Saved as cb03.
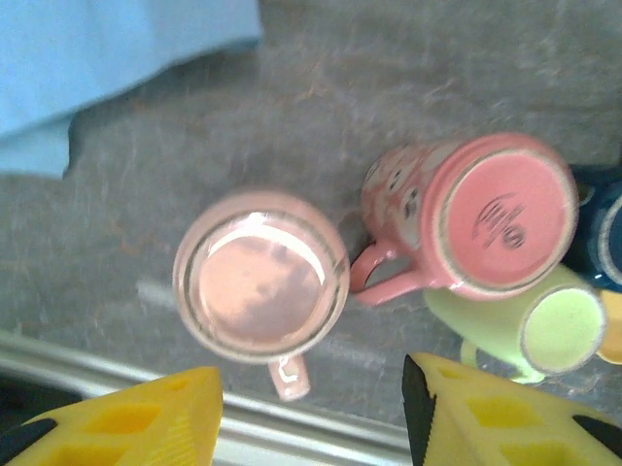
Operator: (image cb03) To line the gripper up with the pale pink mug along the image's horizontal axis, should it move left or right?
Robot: right
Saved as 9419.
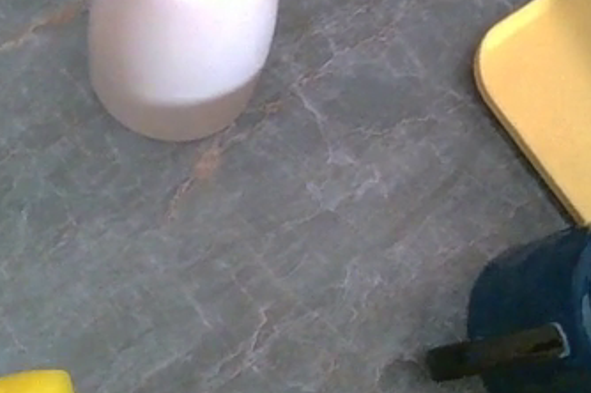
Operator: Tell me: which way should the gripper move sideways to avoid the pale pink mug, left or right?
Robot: right
